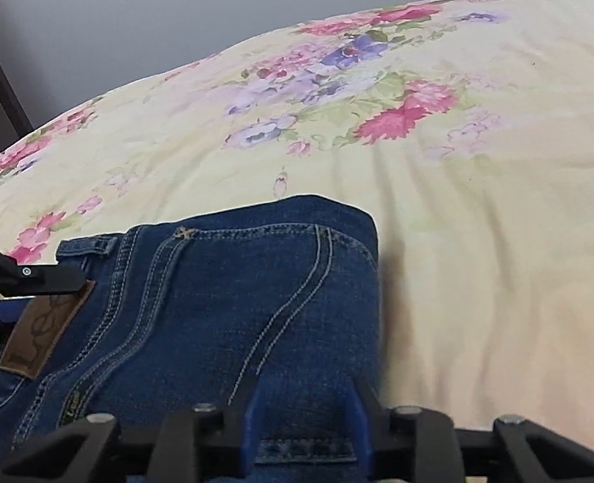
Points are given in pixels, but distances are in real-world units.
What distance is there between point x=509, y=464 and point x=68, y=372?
20.6 cm

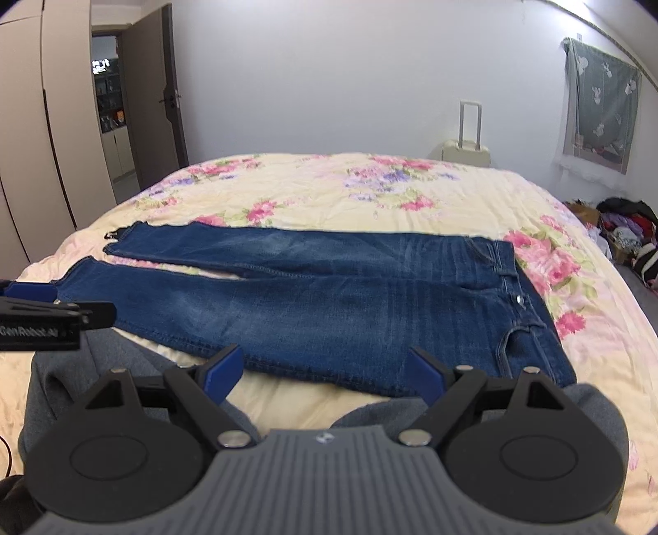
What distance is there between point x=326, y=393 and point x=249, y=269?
30.8 cm

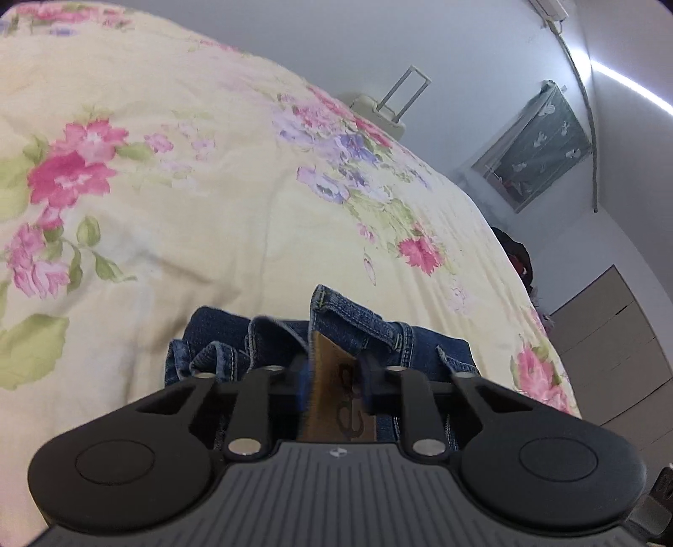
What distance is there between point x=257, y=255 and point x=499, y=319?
42.2 cm

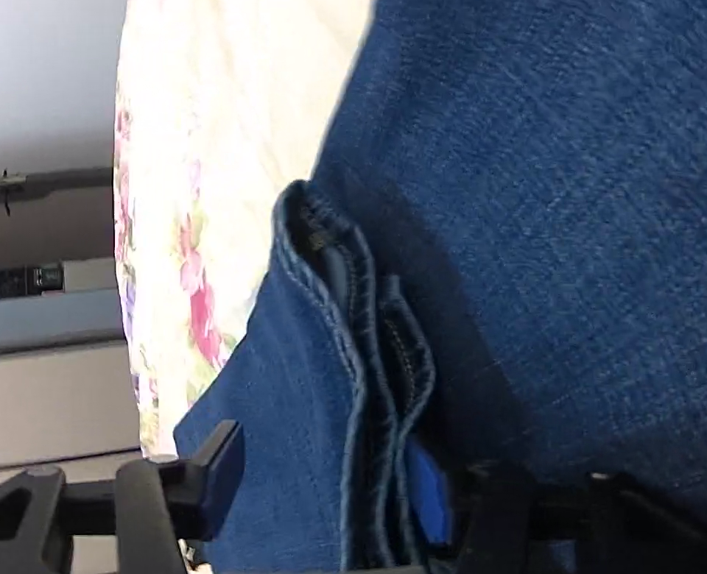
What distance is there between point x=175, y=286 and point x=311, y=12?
34.4 cm

